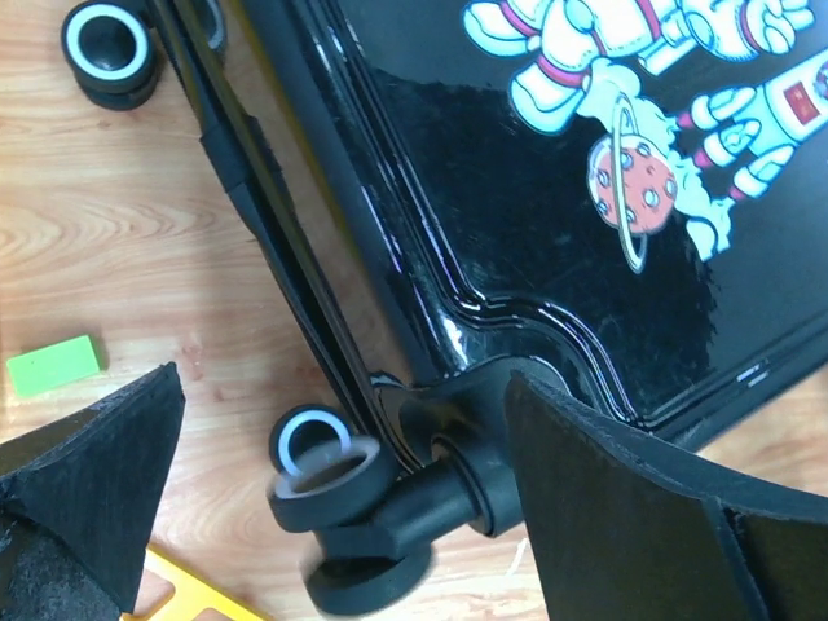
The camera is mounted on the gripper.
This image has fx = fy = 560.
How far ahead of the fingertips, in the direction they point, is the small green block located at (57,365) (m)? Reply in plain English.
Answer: Projected onto the approach axis, the distance from the fingertips to the small green block located at (57,365) comes to 0.111 m.
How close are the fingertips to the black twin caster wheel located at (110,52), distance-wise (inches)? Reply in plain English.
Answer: The Euclidean distance from the gripper fingertips to the black twin caster wheel located at (110,52) is 12.4 in.
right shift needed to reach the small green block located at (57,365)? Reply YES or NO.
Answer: NO
